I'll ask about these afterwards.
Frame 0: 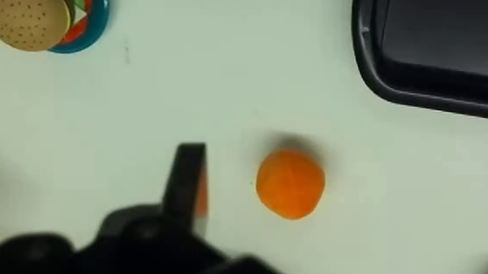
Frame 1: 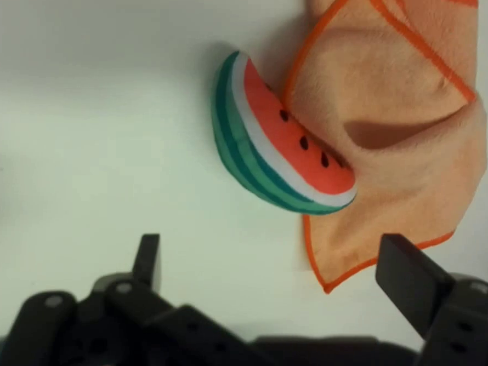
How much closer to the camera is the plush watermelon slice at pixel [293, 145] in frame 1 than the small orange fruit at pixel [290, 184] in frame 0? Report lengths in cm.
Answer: 26.8
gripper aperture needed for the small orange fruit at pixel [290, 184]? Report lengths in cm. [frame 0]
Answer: 5.4
